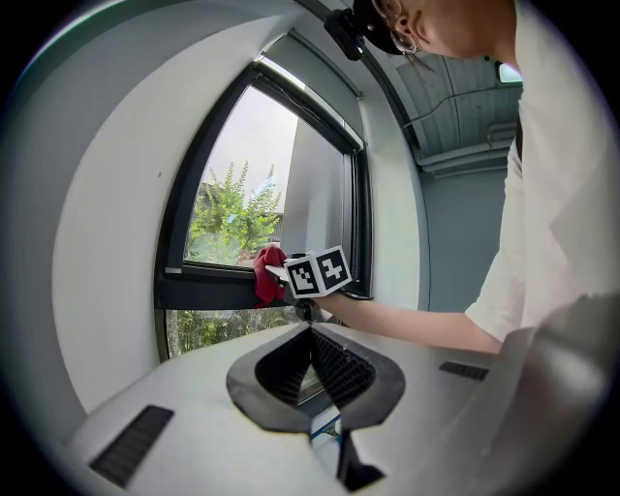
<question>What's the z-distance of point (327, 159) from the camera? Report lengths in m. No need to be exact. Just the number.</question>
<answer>0.76</answer>
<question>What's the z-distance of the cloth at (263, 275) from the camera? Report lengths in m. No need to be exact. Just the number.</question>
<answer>0.34</answer>
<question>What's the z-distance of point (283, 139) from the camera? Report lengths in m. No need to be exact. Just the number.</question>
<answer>0.53</answer>
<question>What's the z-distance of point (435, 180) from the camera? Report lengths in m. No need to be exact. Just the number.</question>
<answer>1.41</answer>
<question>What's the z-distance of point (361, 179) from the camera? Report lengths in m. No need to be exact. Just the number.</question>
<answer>0.74</answer>
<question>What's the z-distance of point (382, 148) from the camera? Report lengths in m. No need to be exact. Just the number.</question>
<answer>0.70</answer>
